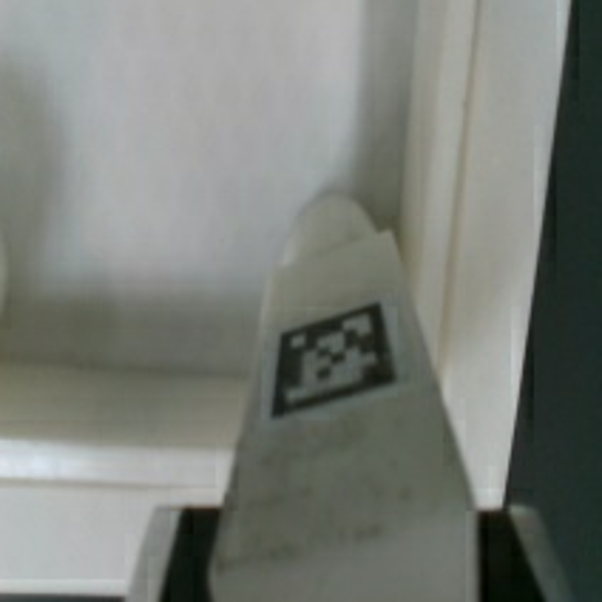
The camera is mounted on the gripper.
Operator: What distance separates the surface at <569, 132> from the surface at <83, 72> in cm? Just the number.
Robot: 14.0
Operator: Could you estimate how far the surface at <58, 97> is from the camera in cm? Just the number.
Robot: 12.6
Operator: Distance of the surface at <83, 72> from the lens in cm? Just the number.
Robot: 12.5
Operator: I need the actual distance from the surface at <115, 120> to the surface at <143, 410>, not the on-screen one. I need it in cm. Just the number.
Robot: 4.7
